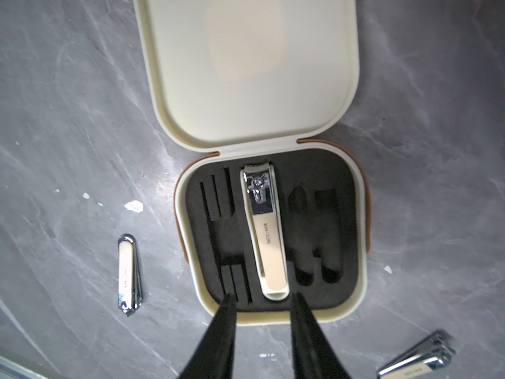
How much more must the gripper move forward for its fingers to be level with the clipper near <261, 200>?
Roughly 0.044 meters.

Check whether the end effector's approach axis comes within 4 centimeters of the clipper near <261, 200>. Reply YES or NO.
YES.

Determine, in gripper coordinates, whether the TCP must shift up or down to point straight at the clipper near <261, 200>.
Up.

